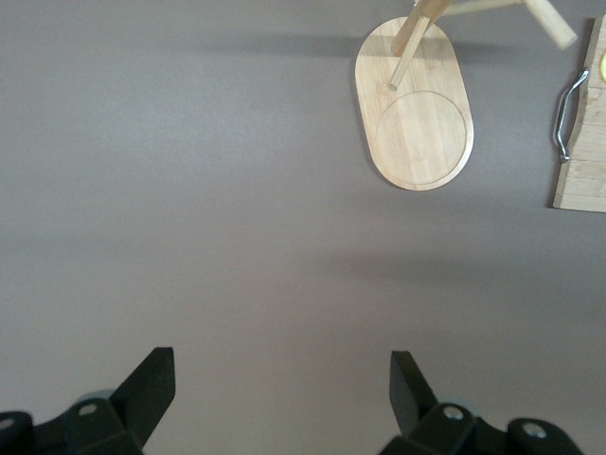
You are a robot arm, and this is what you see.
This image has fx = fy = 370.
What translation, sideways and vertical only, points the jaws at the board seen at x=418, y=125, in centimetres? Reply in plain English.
About 15.7 centimeters right and 17.3 centimeters up.
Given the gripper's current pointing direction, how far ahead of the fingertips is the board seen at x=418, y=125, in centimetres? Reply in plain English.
Estimated 33.4 centimeters.
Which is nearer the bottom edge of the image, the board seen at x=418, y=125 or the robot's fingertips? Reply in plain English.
The robot's fingertips are nearer the bottom of the image than the board seen at x=418, y=125.
